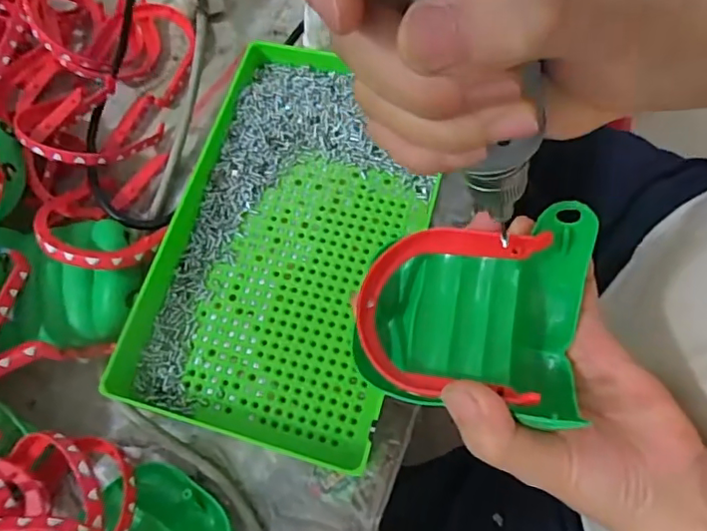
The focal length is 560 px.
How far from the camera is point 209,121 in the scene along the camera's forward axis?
0.412 m

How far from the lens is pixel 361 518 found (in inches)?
11.99

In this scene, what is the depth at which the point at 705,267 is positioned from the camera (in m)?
0.316

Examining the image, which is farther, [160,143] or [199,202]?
[160,143]

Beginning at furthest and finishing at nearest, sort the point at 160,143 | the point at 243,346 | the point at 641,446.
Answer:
the point at 160,143
the point at 243,346
the point at 641,446

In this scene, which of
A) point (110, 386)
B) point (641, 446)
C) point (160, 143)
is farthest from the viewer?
point (160, 143)

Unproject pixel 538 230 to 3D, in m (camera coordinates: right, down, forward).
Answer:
(0.080, -0.015, 0.243)

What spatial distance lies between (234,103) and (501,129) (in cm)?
26.3

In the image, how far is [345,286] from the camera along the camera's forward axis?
0.338m

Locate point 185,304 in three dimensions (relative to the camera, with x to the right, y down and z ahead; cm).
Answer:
(-10.1, 2.4, 33.9)

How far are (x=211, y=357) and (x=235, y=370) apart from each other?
0.017 metres

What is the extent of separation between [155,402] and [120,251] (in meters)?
0.089

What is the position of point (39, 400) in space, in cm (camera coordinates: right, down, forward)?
(-19.0, 8.2, 34.0)

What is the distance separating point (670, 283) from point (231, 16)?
369mm

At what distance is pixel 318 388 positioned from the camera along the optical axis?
319 millimetres

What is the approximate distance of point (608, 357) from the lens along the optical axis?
0.256 m

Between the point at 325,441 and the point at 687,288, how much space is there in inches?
8.69

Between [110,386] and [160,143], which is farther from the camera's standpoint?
[160,143]

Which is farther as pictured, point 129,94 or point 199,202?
point 129,94

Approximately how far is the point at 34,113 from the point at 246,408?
0.251 meters

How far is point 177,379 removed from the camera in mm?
323

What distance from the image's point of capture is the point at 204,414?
1.039 ft

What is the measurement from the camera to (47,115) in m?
0.385
